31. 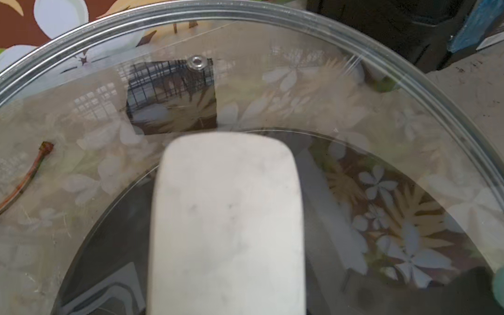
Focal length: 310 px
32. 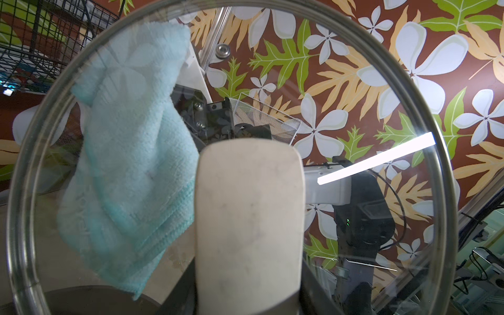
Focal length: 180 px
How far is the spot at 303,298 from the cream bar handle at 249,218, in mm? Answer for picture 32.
42

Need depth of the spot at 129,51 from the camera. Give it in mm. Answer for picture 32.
140

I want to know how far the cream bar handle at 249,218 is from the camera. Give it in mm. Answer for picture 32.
60

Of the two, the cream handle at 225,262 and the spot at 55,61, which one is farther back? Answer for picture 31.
spot at 55,61

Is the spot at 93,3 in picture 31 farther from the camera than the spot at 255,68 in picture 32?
No.

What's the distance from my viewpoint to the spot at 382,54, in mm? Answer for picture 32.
136

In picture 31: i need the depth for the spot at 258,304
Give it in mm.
73

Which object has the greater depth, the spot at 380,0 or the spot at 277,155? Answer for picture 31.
spot at 380,0

